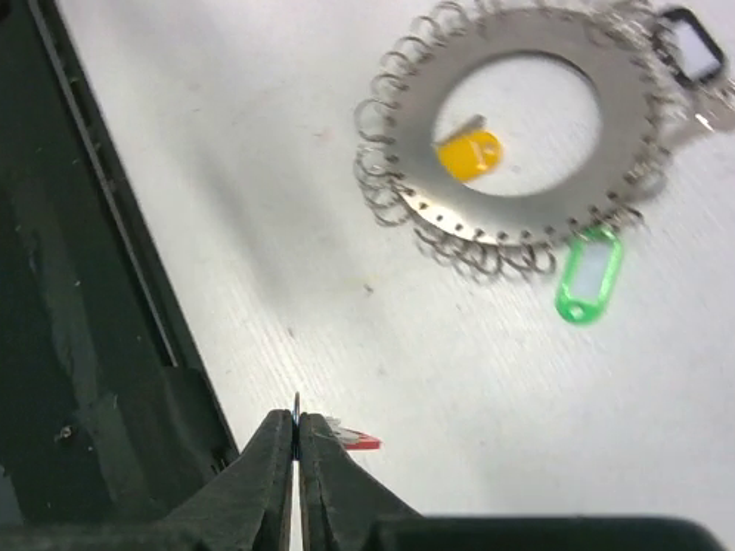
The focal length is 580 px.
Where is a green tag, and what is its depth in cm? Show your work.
Location: (592, 269)
Edge pixels: (575, 322), (605, 226)
Size in pixels = √((605 - 575)² + (322 - 226)²) = 101 px
Real size ≈ 5.0 cm
Depth = focal length · real size / size in pixels = 580 · 5.0 / 101 = 28.7 cm
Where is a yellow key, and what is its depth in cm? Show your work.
Location: (467, 155)
Edge pixels: (445, 167), (497, 141)
Size in pixels = √((497 - 445)² + (167 - 141)²) = 58 px
Real size ≈ 3.1 cm
Depth = focal length · real size / size in pixels = 580 · 3.1 / 58 = 31.0 cm
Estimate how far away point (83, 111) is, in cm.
40.7
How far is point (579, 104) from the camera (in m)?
0.30
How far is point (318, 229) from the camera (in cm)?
33.7
